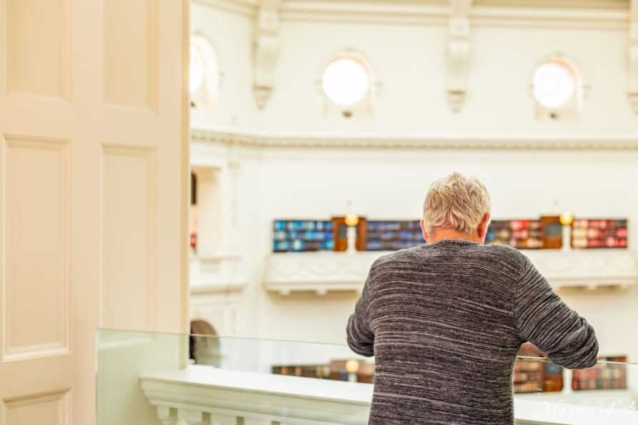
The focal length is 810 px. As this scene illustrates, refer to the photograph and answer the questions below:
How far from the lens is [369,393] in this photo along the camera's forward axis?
262 cm

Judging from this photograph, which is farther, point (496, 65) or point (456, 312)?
point (496, 65)

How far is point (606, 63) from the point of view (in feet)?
62.6

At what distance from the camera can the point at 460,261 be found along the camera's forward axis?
2137 mm

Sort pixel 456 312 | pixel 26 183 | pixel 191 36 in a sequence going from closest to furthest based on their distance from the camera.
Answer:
pixel 456 312, pixel 26 183, pixel 191 36

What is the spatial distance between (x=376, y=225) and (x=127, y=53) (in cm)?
1510

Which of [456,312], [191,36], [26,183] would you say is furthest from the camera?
[191,36]

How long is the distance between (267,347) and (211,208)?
15.0 meters

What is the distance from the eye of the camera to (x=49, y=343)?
307 centimetres

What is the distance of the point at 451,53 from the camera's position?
59.2ft

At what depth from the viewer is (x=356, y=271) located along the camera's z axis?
698 inches

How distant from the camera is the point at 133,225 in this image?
10.9ft

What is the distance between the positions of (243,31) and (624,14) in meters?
8.87

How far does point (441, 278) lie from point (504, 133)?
17045 mm

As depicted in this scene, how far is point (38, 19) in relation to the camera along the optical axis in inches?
120

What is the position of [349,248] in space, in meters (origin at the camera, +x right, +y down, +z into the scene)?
(0.67, 0.81, 17.97)

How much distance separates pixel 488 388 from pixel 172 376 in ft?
4.64

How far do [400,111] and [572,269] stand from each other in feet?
17.4

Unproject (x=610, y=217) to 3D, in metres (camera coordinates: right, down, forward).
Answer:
(6.86, 0.12, 19.06)

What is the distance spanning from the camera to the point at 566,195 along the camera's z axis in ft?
62.2

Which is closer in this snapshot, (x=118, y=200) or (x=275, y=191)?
(x=118, y=200)

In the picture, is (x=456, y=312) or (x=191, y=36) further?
(x=191, y=36)

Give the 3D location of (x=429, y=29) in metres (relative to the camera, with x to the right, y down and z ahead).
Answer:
(2.49, -4.14, 18.36)
